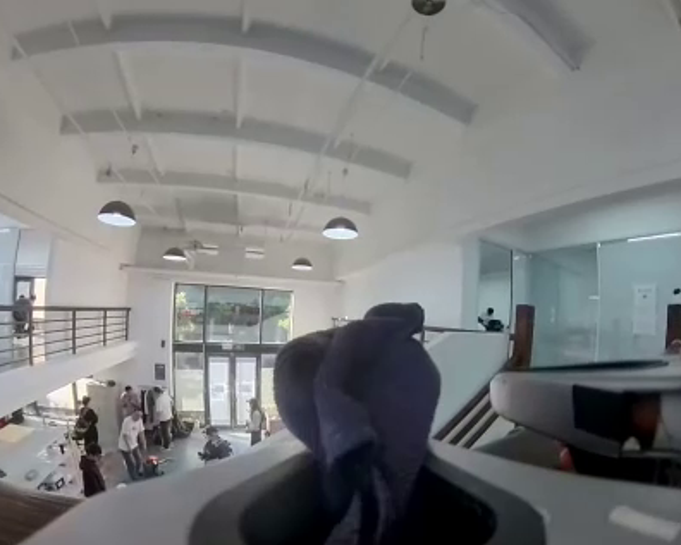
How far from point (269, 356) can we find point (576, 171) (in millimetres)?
5962

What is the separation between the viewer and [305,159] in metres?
3.31

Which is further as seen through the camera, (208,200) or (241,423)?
(241,423)

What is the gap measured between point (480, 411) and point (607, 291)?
2.34 m

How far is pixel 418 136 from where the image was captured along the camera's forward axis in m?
2.79

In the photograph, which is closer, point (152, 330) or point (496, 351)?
point (496, 351)

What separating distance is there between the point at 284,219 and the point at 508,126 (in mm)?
3879

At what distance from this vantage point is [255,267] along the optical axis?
5381mm

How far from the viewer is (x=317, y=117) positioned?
265.9 centimetres

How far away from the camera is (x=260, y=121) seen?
8.863 feet

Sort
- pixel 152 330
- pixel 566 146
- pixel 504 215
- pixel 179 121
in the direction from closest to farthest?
pixel 566 146, pixel 504 215, pixel 179 121, pixel 152 330

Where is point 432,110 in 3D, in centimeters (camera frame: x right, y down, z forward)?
(83.6, -157.7, 225.4)

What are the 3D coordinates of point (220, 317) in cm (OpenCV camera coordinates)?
(-264.8, 92.6, 546.6)

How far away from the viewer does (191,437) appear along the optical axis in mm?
4546

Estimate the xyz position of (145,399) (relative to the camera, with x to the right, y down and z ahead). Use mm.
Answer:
(-4197, 2497, 4426)

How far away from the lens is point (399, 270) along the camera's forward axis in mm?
3637

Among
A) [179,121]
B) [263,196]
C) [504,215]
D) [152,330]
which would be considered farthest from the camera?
[152,330]

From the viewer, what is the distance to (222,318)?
546.5 cm

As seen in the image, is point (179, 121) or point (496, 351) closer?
point (496, 351)

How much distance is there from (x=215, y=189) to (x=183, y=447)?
4818 mm

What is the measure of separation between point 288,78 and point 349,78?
1.931 ft

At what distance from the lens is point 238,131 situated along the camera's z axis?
270.4cm

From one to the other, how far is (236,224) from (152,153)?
6.652 feet
